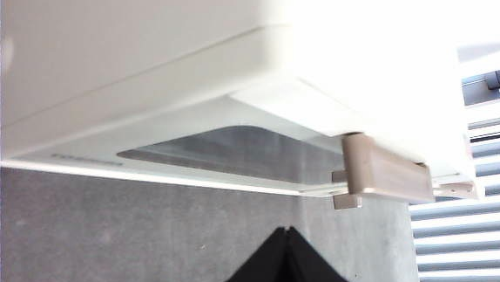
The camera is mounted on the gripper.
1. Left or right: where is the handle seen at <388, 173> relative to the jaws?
Right
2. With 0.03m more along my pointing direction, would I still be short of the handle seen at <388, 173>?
Yes
